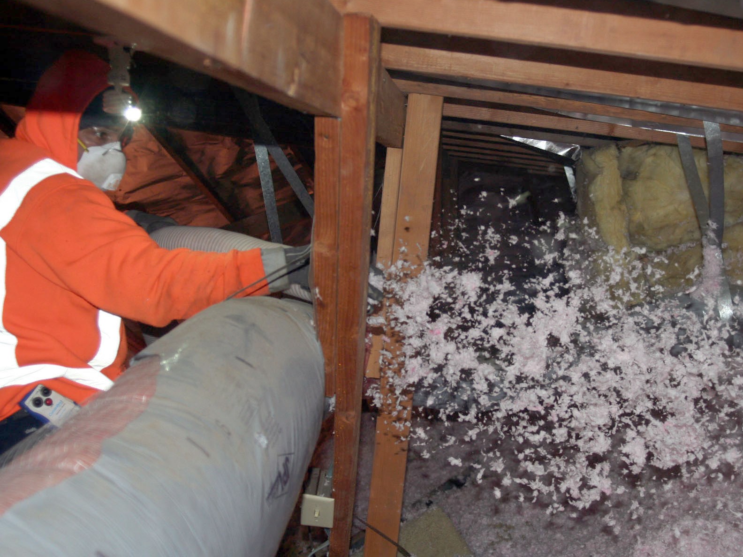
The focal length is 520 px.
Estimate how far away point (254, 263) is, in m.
0.924
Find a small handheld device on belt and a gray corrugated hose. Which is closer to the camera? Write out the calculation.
Small handheld device on belt: pixel (49, 405), depth ~ 86.9 cm
Gray corrugated hose: pixel (212, 245), depth ~ 121.1 cm
Compare the depths: 86.9 < 121.1
Closer: small handheld device on belt
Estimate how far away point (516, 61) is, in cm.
97.6
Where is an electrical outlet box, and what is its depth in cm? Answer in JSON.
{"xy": [318, 500], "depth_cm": 124.0}
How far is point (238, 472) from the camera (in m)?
0.670
